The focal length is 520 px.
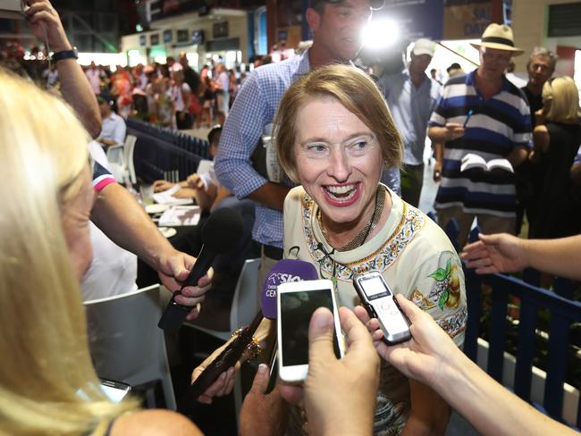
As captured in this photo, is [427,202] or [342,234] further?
[427,202]

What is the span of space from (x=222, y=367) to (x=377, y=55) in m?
4.40

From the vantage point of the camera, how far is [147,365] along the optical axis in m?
2.89

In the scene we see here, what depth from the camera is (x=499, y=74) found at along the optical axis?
3975 mm

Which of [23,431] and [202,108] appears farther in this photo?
[202,108]

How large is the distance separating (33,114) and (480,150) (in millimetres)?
3733

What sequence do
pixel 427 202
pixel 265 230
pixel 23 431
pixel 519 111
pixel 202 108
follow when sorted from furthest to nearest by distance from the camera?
pixel 202 108 > pixel 427 202 > pixel 519 111 > pixel 265 230 > pixel 23 431

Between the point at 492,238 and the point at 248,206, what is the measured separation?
66.3 inches

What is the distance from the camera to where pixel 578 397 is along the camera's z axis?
2.60 meters

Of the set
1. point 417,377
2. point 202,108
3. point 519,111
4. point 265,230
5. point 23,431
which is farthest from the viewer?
point 202,108

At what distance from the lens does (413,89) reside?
5035 mm

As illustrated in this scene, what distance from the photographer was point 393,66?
5.05 metres

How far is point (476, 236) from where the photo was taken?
2.78 m

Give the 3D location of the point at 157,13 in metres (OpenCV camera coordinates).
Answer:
(-7.51, -11.56, 29.33)

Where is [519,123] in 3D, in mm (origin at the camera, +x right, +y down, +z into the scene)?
(1733, -713, 3918)

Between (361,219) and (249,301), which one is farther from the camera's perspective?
(249,301)

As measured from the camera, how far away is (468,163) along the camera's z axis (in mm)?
3682

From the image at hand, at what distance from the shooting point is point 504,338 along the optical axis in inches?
115

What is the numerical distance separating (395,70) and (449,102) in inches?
41.6

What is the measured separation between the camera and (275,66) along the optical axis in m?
2.45

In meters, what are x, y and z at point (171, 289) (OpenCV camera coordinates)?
(-0.42, 0.25, 1.83)

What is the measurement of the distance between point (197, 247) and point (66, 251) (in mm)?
3123

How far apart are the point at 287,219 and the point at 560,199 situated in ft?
11.6
